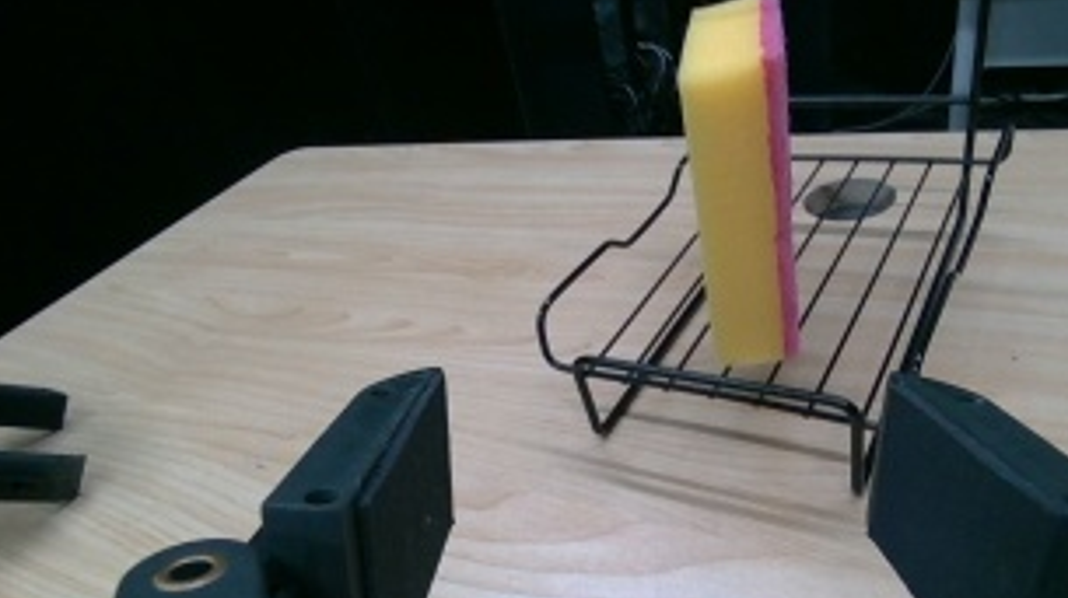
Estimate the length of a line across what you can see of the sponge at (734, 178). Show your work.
True size ≈ 3.0 cm
Opposite edges: (691, 181), (789, 176)
Size in pixels = sqrt((789 - 691)^2 + (181 - 176)^2) = 98 px
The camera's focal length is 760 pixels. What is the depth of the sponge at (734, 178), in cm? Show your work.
Depth = focal length * true size / size in pixels = 760 * 3.0 / 98 = 23.3 cm
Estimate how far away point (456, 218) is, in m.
0.528
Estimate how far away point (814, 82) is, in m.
1.705
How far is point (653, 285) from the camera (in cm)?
40.5
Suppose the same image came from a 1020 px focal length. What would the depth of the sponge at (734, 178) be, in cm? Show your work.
Depth = focal length * true size / size in pixels = 1020 * 3.0 / 98 = 31.2 cm
